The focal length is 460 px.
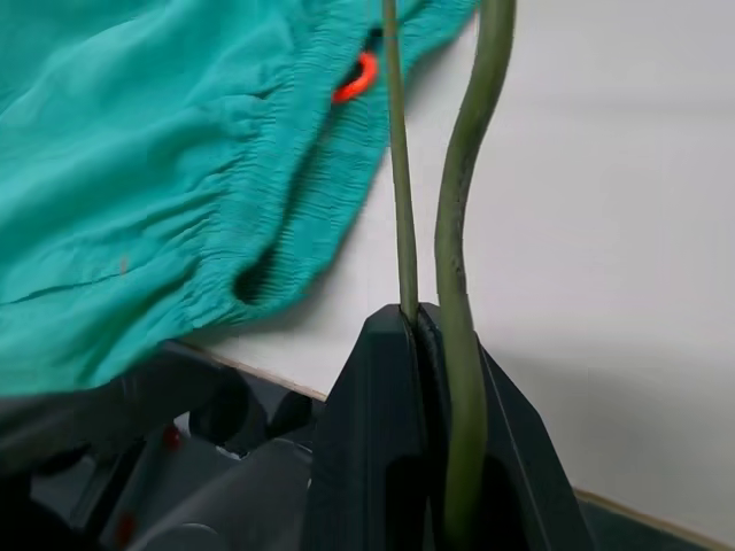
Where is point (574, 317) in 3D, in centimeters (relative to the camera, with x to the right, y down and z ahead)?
(6.3, 1.2, 13.4)

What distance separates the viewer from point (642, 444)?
0.12 metres

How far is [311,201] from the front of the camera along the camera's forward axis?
0.16 m

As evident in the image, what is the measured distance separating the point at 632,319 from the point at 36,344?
20.3 cm

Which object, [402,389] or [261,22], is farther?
[261,22]

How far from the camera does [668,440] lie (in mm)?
116

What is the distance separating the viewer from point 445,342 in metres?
0.07

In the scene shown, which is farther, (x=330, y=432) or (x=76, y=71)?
(x=76, y=71)

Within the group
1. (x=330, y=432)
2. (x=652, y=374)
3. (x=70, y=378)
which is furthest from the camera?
(x=70, y=378)

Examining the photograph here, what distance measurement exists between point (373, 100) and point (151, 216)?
9.4cm

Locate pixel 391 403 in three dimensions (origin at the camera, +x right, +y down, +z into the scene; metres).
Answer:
(0.004, 0.018, 0.063)

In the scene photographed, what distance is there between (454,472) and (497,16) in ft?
0.19

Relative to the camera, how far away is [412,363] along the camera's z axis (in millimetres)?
70

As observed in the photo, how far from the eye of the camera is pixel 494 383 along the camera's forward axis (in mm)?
69

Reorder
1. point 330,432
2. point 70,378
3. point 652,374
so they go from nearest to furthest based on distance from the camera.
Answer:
point 330,432 < point 652,374 < point 70,378

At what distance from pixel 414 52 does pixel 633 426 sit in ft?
0.48

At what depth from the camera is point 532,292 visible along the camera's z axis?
0.457ft

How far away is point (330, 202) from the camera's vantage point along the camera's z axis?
0.532 feet

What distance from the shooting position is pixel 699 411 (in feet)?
0.39

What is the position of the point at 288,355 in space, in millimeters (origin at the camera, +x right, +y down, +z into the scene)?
(-24, 26, 150)

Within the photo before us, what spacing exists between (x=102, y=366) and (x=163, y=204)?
6.2 centimetres

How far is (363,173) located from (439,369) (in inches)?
4.37

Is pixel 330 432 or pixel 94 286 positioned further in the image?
pixel 94 286
